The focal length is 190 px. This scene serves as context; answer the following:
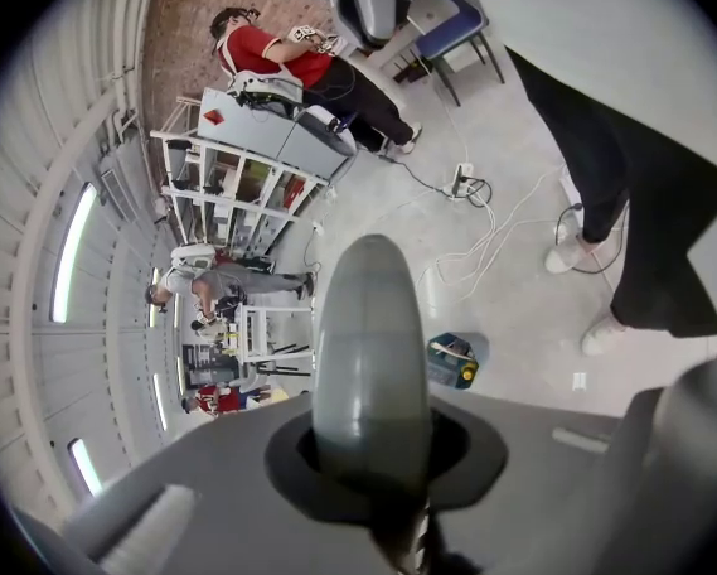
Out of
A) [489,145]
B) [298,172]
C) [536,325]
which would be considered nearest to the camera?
[536,325]

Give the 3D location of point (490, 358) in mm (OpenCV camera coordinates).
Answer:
(610, 333, 732)

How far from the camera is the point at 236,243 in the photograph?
351.7cm

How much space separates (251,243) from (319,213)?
224.4 centimetres

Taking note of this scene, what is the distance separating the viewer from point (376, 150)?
1.379m

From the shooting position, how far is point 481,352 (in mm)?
768

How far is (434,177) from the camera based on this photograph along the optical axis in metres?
1.036

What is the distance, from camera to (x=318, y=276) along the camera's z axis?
82.97 inches

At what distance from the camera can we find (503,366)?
0.680 meters

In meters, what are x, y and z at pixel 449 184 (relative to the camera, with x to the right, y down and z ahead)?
(0.519, -0.601, 0.952)

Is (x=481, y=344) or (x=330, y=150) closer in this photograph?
(x=481, y=344)

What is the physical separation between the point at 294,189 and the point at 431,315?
7.929ft

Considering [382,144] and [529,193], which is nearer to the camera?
[529,193]

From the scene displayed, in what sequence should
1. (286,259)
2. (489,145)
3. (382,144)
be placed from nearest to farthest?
(489,145) → (382,144) → (286,259)

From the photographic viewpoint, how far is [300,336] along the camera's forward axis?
2394 millimetres

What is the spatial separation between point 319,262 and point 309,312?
596 mm

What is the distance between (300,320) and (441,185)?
2178mm

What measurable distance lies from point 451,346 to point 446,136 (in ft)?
4.119

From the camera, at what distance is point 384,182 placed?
4.533ft

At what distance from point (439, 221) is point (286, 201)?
2.386 metres

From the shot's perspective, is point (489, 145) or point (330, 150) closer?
point (489, 145)

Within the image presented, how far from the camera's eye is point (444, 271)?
0.961 metres

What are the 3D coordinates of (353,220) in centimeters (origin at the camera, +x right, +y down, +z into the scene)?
(-5.0, -61.3, 166.9)
